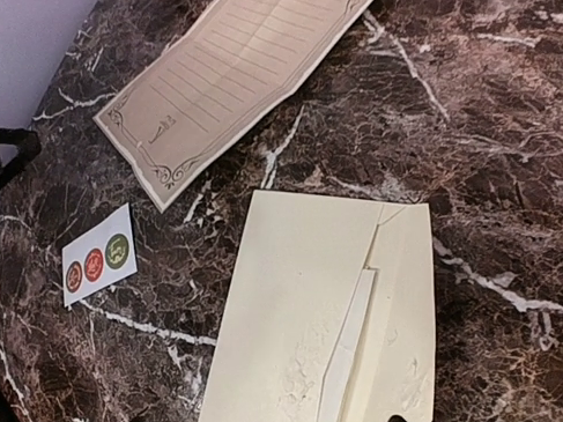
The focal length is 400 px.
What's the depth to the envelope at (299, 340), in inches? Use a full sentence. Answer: In this image, the depth of the envelope at (299, 340) is roughly 9 inches.
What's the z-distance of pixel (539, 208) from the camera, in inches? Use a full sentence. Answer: In this image, the depth of pixel (539, 208) is roughly 8 inches.
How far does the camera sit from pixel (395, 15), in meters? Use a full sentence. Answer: Pixel (395, 15) appears at a camera distance of 0.28 meters.
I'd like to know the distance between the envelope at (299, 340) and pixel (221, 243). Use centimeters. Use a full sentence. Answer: The actual distance between the envelope at (299, 340) and pixel (221, 243) is close to 9 centimeters.
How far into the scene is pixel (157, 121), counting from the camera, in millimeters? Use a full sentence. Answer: From where the picture was taken, pixel (157, 121) is about 340 millimeters away.
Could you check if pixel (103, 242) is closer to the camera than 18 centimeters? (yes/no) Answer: no
